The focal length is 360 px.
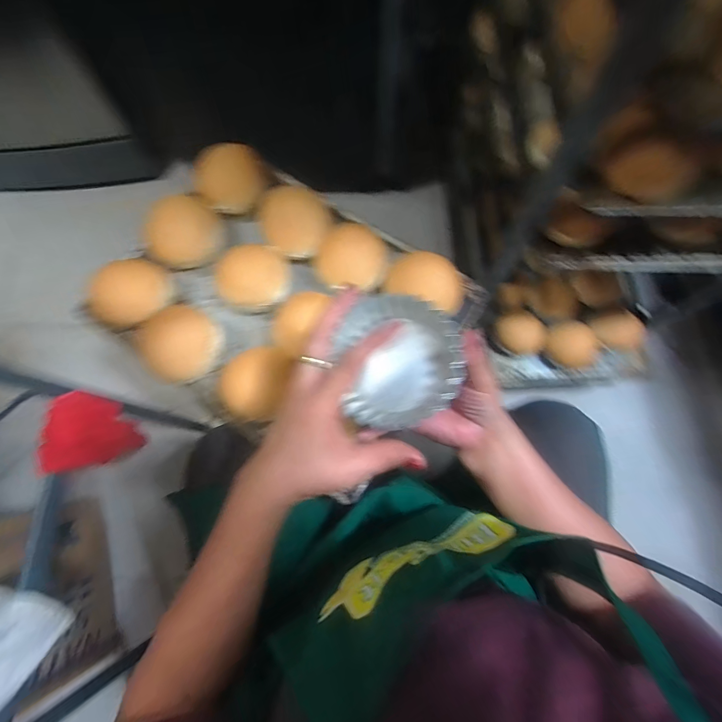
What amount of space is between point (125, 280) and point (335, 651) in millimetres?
455

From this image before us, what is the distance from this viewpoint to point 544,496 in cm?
32.3

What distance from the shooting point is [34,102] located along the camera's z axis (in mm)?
982

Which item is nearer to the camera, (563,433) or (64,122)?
(563,433)

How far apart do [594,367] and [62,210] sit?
148.5 cm

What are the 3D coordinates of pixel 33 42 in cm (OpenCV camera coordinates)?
(-80.8, -78.6, 89.9)

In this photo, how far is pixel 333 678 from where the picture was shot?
230mm

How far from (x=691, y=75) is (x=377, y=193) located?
2.763ft

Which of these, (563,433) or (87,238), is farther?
(87,238)

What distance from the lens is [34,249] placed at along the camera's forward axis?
3.486ft

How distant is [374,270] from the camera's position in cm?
47.2

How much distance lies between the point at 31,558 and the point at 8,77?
1.217 m

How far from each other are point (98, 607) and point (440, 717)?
80.0cm

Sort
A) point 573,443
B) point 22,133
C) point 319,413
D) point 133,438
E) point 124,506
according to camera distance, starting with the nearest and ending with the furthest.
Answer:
point 319,413 < point 573,443 < point 133,438 < point 124,506 < point 22,133

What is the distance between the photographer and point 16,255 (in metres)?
1.037

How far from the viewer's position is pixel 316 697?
0.222 m

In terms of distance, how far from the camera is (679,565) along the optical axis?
0.846 meters

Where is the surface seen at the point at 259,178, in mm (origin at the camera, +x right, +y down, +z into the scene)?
(-144, -258, 514)

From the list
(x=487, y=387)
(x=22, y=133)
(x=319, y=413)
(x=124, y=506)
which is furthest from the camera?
(x=22, y=133)

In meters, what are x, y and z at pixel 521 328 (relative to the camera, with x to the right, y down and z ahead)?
(0.313, -0.063, 0.712)

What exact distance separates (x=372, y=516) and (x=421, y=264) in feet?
0.986

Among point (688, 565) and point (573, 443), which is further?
point (688, 565)

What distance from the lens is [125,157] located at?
1111 mm
